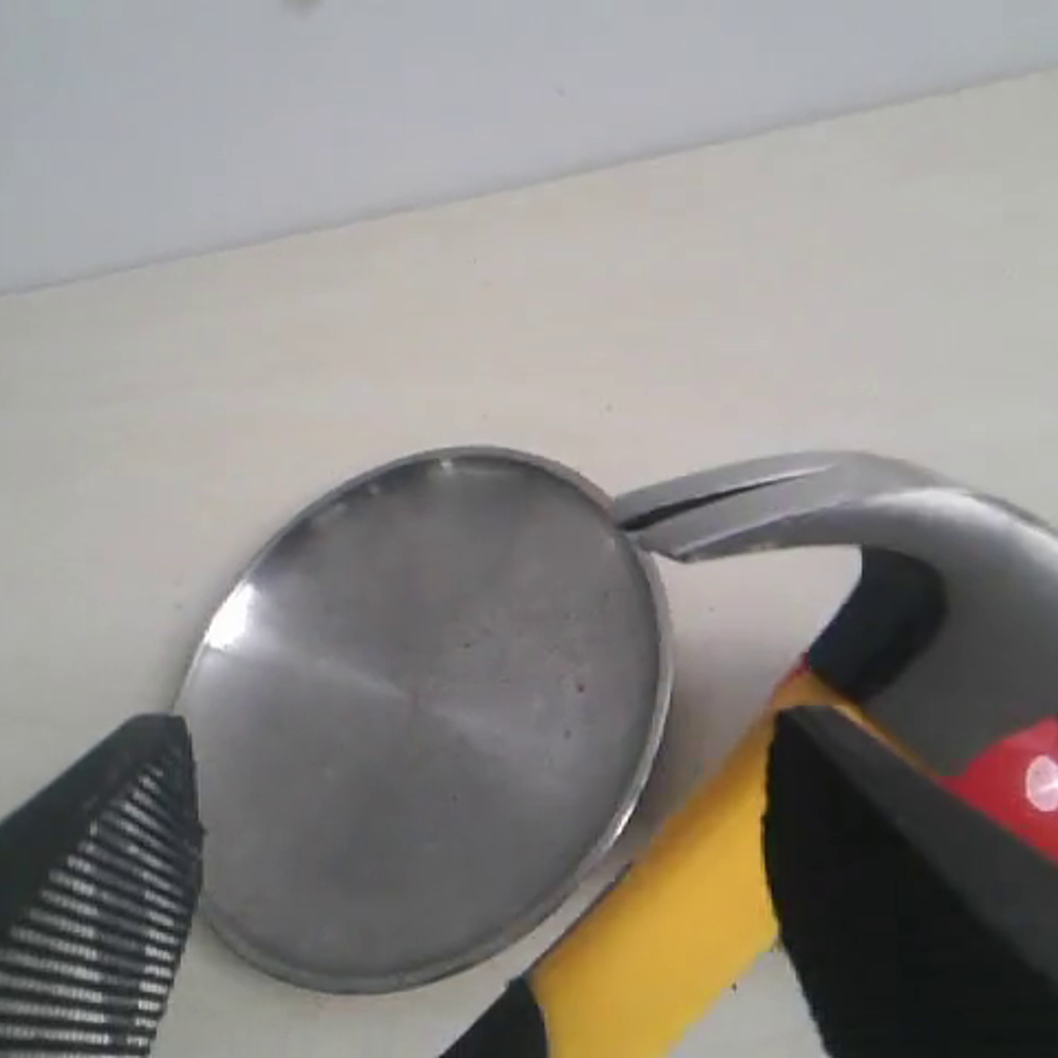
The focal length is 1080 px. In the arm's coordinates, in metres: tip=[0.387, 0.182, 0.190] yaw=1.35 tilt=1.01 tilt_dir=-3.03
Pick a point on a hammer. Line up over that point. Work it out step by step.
Hammer: at (975, 629)
Spot straight below the gripper: (693, 927)
Gap right in the image ≈ 0.053 m
Gap up in the image ≈ 0.044 m
Image right, in the arm's axes = (cos(yaw), sin(yaw)) = (cos(1.35), sin(1.35)) = (0.219, 0.976)
Image up, in the arm's axes = (-sin(yaw), cos(yaw)) = (-0.976, 0.219)
Move = gap right · image right + gap up · image up = 0.053 · (0.219, 0.976) + 0.044 · (-0.976, 0.219) = (-0.031, 0.061) m
New position = tip + move = (0.387, 0.182) + (-0.031, 0.061) = (0.356, 0.243) m
Length of the move = √((-0.031)² + 0.061²) = 0.068 m
Lined up already (within 0.02 m)? 0.068 ≥ 0.02, so no
